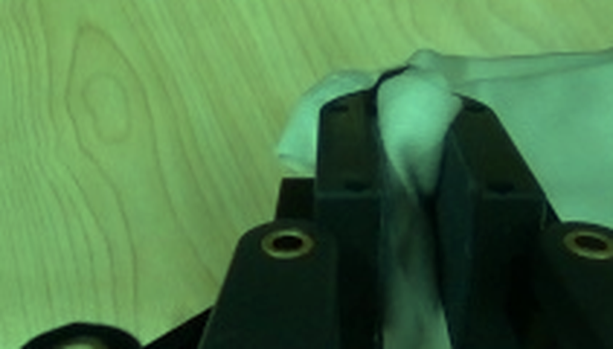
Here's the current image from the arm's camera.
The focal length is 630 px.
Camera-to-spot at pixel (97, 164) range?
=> 17.7 centimeters
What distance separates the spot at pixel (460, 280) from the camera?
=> 8.1 centimeters
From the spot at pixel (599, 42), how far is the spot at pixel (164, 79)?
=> 13.2 centimeters
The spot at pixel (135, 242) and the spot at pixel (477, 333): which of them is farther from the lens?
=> The spot at pixel (135, 242)
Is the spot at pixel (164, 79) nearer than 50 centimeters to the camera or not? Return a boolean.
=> True
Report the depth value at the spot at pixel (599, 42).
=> 18.5 centimeters
